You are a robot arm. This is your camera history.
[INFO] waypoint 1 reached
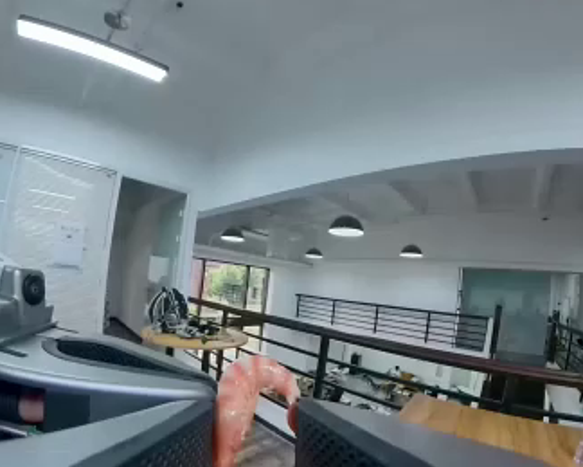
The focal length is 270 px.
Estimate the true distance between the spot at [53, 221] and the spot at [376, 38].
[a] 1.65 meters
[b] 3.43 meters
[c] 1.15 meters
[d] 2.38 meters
b
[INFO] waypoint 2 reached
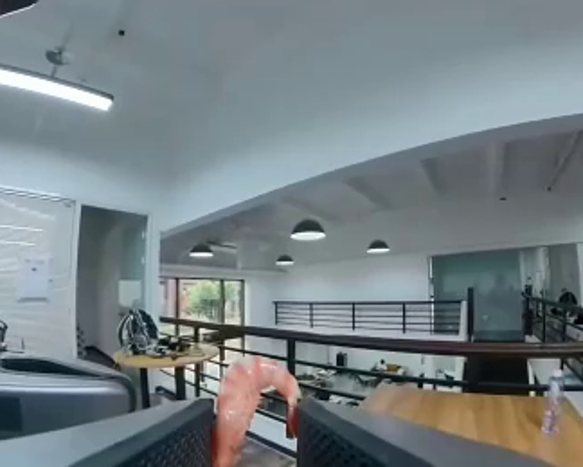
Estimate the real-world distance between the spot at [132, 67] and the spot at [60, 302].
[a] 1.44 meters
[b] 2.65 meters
b
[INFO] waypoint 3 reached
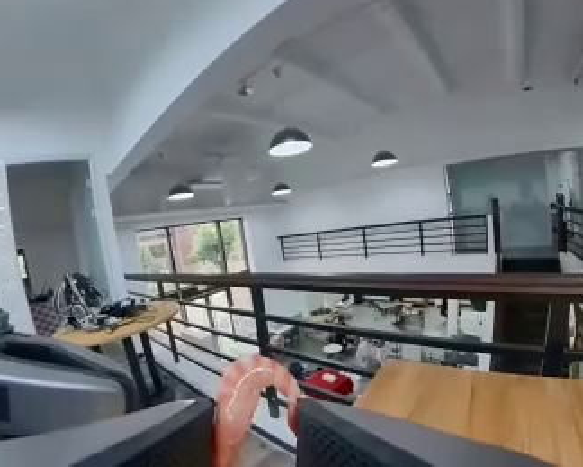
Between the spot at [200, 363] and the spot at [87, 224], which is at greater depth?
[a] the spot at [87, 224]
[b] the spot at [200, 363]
a
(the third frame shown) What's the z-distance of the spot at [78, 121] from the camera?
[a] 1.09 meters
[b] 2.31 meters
b
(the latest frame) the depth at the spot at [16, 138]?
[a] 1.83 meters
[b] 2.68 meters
a
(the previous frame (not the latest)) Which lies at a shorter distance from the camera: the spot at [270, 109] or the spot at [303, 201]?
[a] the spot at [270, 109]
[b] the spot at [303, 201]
a
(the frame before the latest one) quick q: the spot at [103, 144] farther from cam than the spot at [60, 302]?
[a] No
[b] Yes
b
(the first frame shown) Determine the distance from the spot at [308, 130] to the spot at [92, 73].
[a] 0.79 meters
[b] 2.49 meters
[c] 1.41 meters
b
